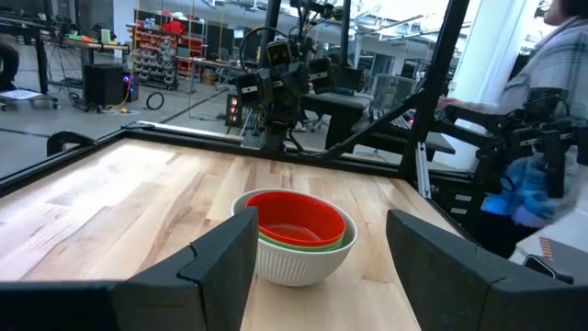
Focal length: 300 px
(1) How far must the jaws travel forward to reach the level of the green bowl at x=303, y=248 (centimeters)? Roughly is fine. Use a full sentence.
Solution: Counting only the direction the gripper points, the green bowl at x=303, y=248 is ahead of the jaw tips by 15 cm.
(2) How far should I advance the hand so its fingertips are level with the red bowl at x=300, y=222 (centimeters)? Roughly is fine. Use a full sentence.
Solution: Along the gripper's pointing direction, the red bowl at x=300, y=222 lies ahead of the fingertips by 25 cm.
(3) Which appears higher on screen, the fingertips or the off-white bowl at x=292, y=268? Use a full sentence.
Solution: In the image, the fingertips appear higher than the off-white bowl at x=292, y=268.
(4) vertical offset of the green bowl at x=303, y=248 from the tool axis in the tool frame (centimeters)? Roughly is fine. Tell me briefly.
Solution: Move the gripper 12 cm down.
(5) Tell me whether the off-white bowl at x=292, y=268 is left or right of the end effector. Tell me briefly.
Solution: The off-white bowl at x=292, y=268 lies to the gripper's left.
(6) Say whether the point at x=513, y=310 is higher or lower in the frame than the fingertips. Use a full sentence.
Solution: In the frame, the point at x=513, y=310 appears lower than the fingertips.
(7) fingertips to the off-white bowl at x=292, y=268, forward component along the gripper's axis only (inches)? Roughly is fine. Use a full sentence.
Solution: Ignoring sideways offset, the off-white bowl at x=292, y=268 is ahead of the fingertips along the gripper's pointing direction by 5 in.
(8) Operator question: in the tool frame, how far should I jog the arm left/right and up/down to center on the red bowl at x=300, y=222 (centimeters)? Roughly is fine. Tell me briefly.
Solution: Move the gripper 1 cm left and 14 cm down.
